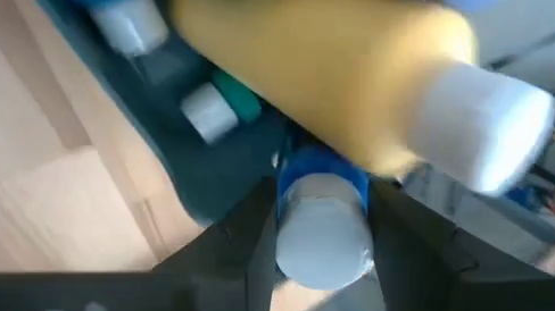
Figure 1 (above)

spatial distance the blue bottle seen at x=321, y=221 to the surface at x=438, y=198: 264.0 centimeters
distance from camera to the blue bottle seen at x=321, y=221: 9.0 centimeters
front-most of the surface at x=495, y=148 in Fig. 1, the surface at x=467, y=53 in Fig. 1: the surface at x=495, y=148 in Fig. 1
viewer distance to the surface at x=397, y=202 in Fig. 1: 8.4 centimeters
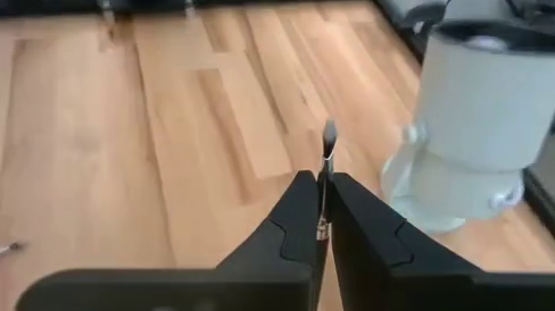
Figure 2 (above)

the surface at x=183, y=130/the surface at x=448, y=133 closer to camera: the surface at x=448, y=133
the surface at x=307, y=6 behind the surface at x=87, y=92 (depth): 16.7 centimeters
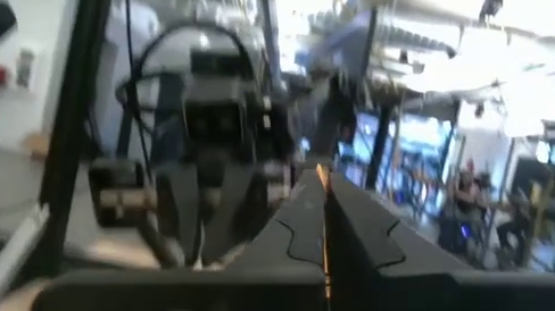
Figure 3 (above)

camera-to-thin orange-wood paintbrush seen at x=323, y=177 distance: 10.1 centimeters
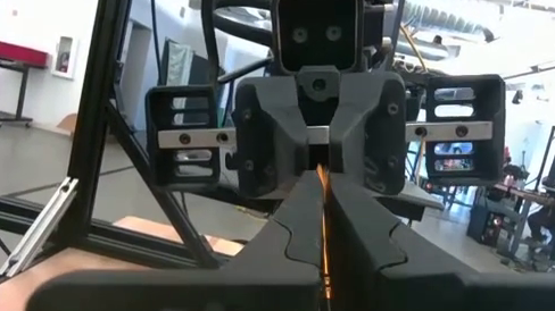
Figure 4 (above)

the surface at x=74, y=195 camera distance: 56.6 centimeters
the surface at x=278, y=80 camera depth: 18.2 centimeters
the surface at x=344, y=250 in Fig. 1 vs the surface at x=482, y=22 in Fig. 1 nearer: the surface at x=344, y=250 in Fig. 1
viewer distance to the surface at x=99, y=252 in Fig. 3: 64.7 centimeters
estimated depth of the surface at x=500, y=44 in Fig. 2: 27.4 centimeters
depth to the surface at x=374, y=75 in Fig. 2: 51.1 centimeters
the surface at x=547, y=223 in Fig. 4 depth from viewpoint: 398.6 centimeters
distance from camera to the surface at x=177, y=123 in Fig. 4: 20.6 centimeters
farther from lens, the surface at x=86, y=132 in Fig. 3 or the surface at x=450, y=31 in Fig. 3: the surface at x=450, y=31 in Fig. 3
